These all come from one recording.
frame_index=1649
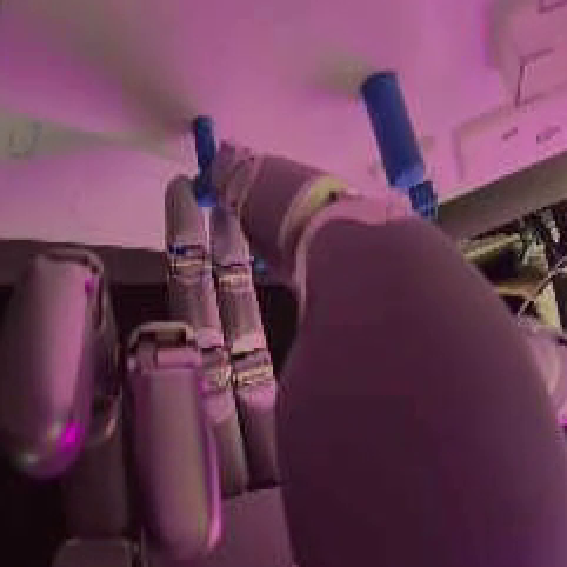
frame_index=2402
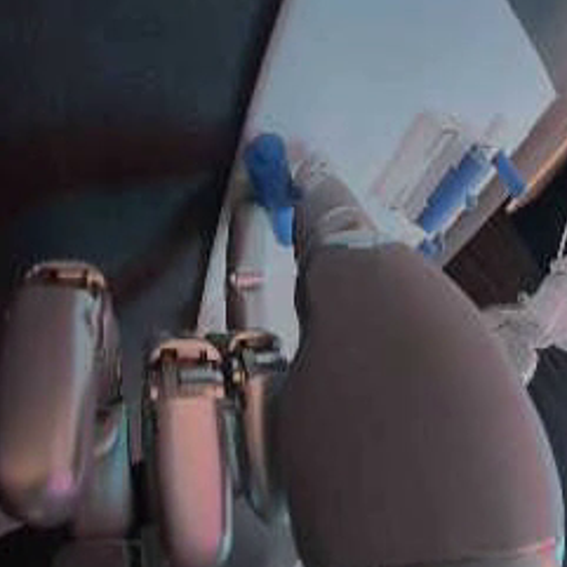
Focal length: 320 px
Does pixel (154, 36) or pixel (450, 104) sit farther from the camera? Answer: pixel (450, 104)
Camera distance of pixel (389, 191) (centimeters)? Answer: 19.2
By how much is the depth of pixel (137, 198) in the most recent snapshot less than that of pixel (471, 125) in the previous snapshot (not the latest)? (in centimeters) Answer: 8.0
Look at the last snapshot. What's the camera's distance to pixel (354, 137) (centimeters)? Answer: 13.8
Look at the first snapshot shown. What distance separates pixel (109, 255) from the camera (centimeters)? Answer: 21.8
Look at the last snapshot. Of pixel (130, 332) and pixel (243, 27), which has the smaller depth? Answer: pixel (243, 27)
